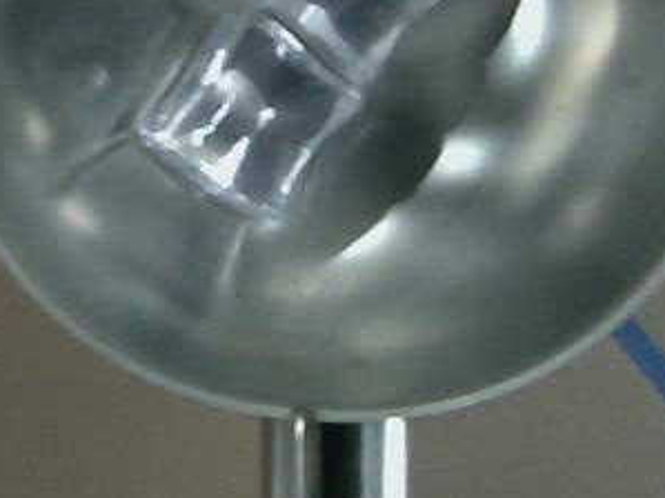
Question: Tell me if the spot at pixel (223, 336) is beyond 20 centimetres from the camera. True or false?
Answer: false

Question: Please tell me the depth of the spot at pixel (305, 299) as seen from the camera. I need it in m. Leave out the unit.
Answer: 0.125

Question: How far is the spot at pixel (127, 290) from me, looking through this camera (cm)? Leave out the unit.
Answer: 12.3

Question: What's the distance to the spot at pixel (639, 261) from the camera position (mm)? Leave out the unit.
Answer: 124

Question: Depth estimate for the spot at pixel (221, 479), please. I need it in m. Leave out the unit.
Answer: 0.346

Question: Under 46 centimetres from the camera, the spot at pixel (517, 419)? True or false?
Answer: true

